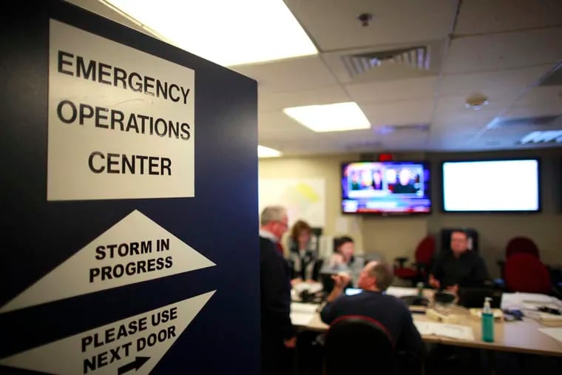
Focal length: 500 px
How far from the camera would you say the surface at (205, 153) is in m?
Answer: ~1.69m
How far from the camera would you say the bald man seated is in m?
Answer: ~2.80m
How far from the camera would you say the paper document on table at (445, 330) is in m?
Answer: ~3.09m
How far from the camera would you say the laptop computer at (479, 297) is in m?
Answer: ~3.42m
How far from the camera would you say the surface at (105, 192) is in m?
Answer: ~1.46m
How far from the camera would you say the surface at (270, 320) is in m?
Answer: ~2.90m
